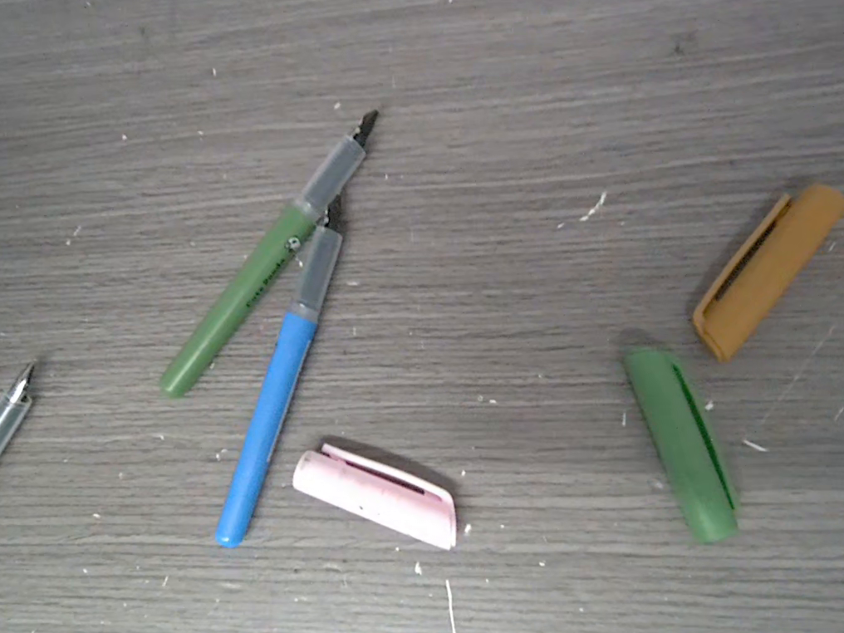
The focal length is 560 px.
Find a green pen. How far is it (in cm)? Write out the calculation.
Pixel: (290, 232)
Opposite edges: (167, 395), (378, 114)
Apparent size = sqrt((378 - 167)^2 + (395 - 114)^2) = 351 px
Physical size: about 12.4 cm
Depth = focal length * physical size / apparent size = 560 * 12.4 / 351 = 19.8 cm
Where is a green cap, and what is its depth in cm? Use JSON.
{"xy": [678, 426], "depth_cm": 17.2}
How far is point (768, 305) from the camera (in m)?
0.171
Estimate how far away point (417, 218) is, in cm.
20.3
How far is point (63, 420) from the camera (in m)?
0.221
